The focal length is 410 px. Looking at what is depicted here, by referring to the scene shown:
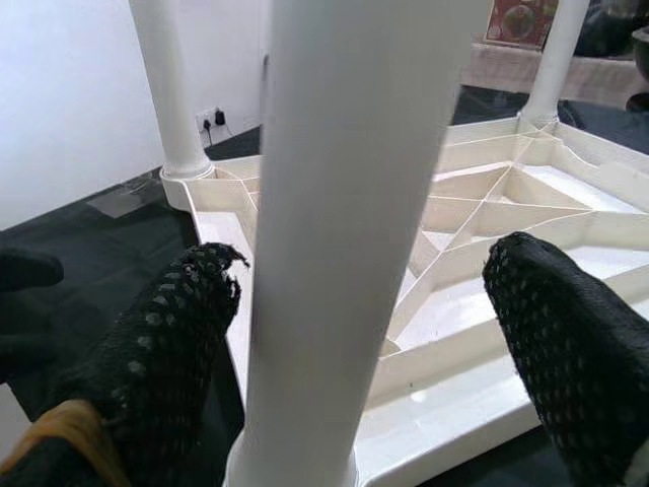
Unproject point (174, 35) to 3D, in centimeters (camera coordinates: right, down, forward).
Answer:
(-12.1, -16.5, 33.0)

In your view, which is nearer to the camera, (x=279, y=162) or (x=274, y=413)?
(x=279, y=162)

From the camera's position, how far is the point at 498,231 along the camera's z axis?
337 mm

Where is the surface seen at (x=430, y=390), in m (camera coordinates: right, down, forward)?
(0.056, 0.079, 0.216)

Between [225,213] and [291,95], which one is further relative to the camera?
[225,213]

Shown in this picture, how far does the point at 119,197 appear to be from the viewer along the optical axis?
419 millimetres

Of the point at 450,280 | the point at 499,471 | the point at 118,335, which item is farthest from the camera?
the point at 450,280

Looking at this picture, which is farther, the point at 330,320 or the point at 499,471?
the point at 499,471

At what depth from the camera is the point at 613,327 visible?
6.3cm

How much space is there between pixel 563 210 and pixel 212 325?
321 mm

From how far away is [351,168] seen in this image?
6.5 cm

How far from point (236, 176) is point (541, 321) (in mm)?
359

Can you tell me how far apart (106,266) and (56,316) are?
0.182 feet

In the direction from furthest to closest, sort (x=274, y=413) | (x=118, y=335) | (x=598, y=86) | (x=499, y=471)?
(x=598, y=86) > (x=499, y=471) > (x=274, y=413) > (x=118, y=335)

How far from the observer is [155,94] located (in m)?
0.355

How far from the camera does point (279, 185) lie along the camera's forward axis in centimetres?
7.2

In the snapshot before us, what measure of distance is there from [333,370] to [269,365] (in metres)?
0.015

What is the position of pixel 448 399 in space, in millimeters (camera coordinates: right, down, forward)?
(64, 82, 211)

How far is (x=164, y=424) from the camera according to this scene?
0.203 ft

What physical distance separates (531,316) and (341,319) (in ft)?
0.118

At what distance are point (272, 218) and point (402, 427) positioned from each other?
160 millimetres

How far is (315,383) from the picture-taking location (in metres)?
0.089

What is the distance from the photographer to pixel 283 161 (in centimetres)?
6.9
